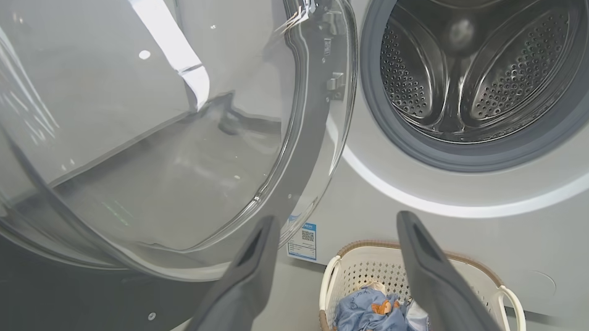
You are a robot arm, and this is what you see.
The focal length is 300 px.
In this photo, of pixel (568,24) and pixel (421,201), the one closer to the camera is pixel (568,24).
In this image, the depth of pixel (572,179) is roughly forty centimetres.
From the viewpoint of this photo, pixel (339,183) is fifty-three centimetres away.
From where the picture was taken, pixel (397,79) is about forty-five centimetres away.
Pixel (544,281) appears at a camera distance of forty-seven centimetres.
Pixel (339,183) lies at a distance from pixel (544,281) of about forty-one centimetres.
